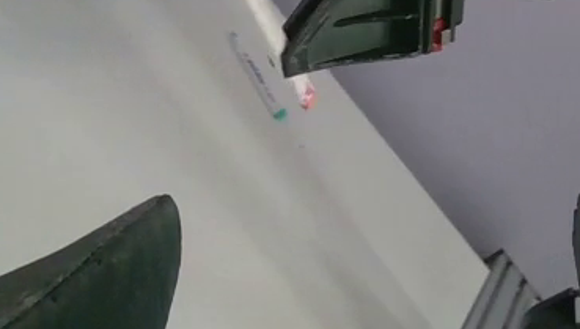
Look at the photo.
[request] The point at (472, 137) is further than the point at (345, 328) by how much?
[reply] 0.276 m.
[request] The point at (423, 285) is further than the point at (206, 246) by how much?
[reply] 0.171 m.
[request] The point at (514, 153) is further than the point at (242, 118) by how much?
[reply] 0.172 m.
[request] Checking: how far is the point at (256, 299) from my camera right now?
[reply] 0.519 m.
